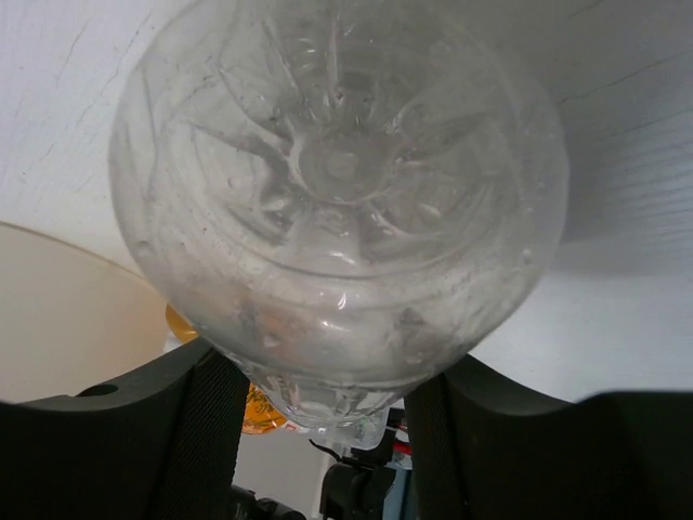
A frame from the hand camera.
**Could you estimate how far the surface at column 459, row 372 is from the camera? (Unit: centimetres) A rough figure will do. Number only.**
9

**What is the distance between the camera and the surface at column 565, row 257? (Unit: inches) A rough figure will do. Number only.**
5

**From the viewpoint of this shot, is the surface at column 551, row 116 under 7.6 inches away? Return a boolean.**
true

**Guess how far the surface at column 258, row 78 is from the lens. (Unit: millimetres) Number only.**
92

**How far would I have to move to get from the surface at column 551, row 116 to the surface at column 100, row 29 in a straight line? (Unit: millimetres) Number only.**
104

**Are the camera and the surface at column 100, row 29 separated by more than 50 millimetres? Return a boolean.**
true

